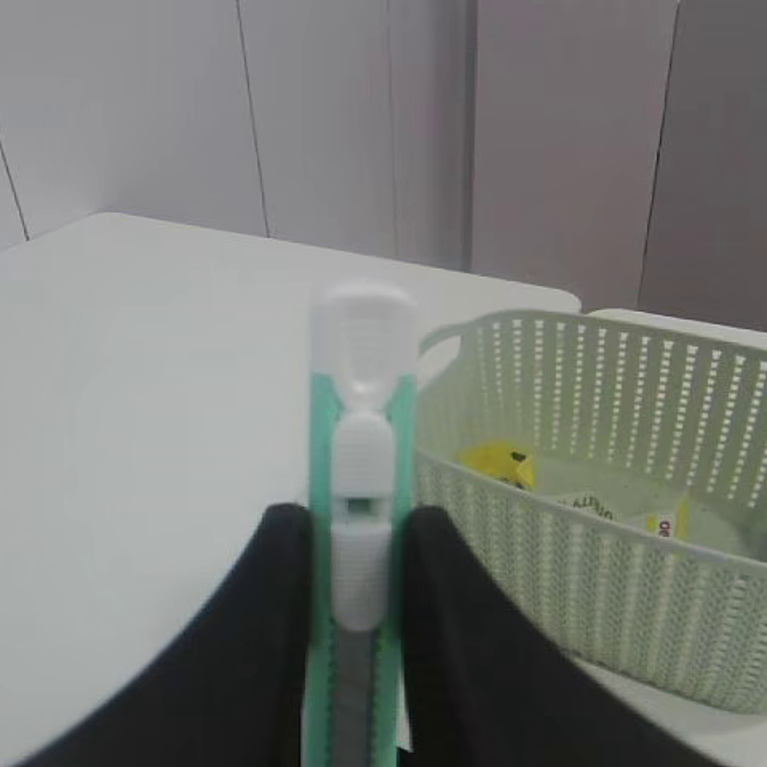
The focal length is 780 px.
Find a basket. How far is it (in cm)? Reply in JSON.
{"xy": [729, 615], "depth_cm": 28.0}
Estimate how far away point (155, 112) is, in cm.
94.8
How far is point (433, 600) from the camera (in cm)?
9.0
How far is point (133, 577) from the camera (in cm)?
41.7
